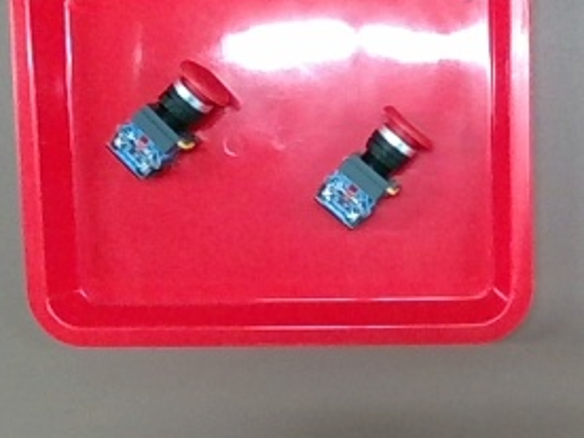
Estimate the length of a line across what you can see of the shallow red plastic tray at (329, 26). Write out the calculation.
Actual size: about 32.7 cm
Opposite edges: (19, 141), (529, 133)
Size in pixels = sqrt((529 - 19)^2 + (141 - 133)^2) = 510 px
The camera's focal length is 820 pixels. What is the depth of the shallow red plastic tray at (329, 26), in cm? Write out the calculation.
Distance from the camera = focal length * actual size / size in pixels = 820 * 32.7 / 510 = 52.6 cm
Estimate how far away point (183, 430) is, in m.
0.570
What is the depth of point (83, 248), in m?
0.559
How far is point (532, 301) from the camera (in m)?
0.553
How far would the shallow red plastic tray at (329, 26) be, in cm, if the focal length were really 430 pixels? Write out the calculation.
Distance from the camera = focal length * actual size / size in pixels = 430 * 32.7 / 510 = 27.6 cm
